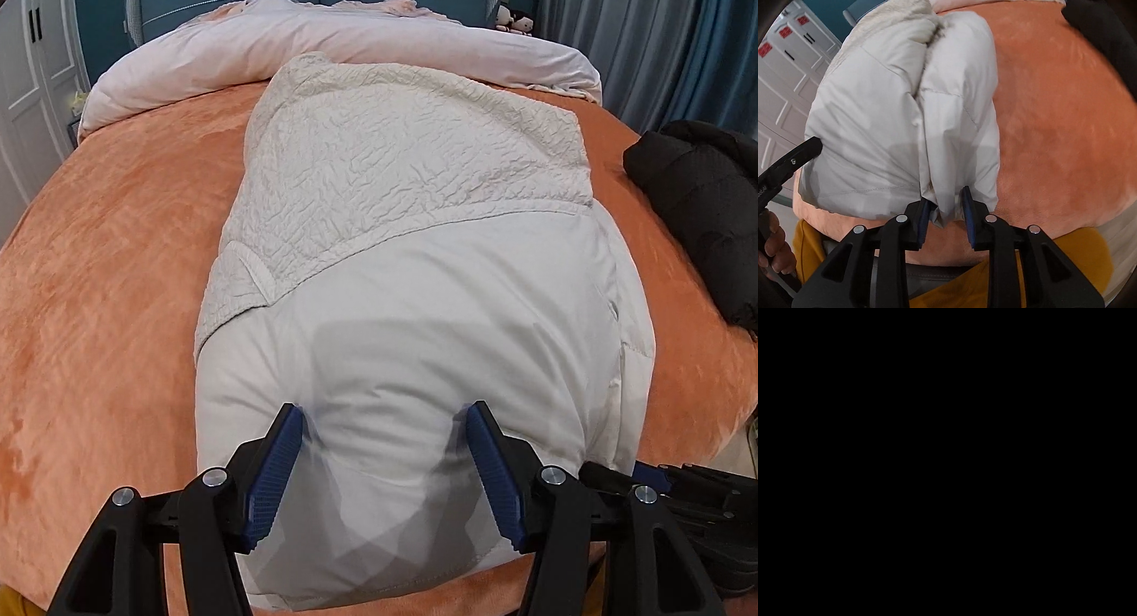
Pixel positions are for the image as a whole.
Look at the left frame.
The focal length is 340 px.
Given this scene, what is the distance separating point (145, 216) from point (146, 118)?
58.7 cm

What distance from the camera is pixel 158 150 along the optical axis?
0.476m

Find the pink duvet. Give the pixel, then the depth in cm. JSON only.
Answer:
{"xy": [330, 48], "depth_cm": 64.8}

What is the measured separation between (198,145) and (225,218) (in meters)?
0.264

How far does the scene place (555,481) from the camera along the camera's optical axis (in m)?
0.069

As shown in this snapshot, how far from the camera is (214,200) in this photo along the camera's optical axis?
0.362 metres

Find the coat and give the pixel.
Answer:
[417,287]

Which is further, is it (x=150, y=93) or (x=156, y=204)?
(x=150, y=93)

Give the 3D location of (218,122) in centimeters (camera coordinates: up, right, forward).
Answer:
(36.9, -31.5, 53.3)

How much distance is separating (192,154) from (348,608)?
60.3 centimetres

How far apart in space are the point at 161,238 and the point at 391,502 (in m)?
0.363

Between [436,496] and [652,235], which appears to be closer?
[436,496]

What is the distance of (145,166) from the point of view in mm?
437

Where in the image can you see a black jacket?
[732,222]

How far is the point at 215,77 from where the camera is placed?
659 mm

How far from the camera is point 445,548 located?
10.6 cm

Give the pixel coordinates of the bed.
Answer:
(85, 310)

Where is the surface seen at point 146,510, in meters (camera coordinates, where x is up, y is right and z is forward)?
(-0.053, -0.063, 0.061)

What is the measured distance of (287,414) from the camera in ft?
0.359

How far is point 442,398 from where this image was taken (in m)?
0.119

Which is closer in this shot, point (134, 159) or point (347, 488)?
point (347, 488)
